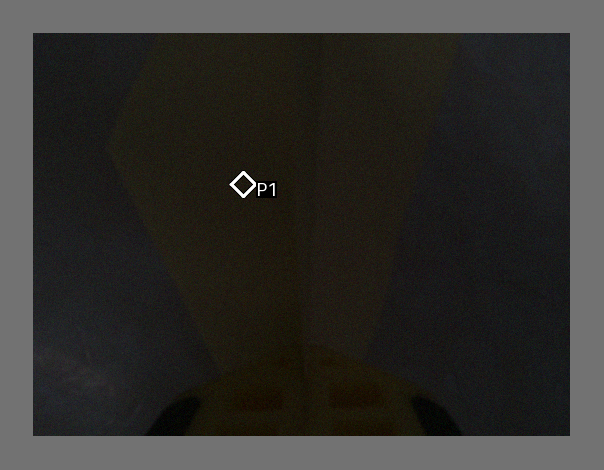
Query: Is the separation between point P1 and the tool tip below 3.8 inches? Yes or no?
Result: yes
